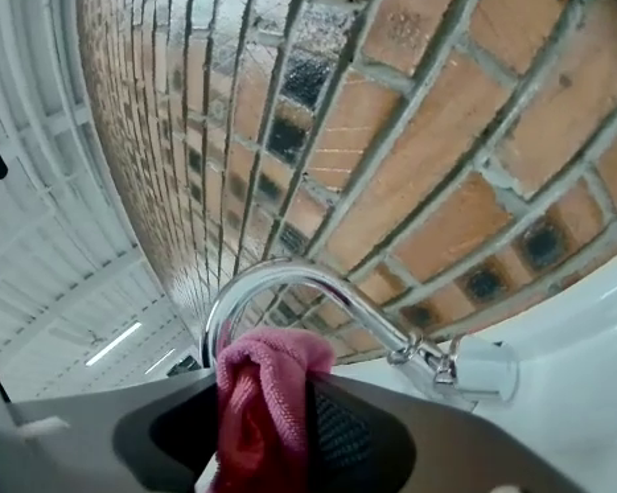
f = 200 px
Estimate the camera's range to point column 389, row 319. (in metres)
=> 0.169 m
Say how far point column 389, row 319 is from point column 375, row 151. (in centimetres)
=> 14.6 cm
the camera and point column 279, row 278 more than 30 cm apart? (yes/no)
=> no
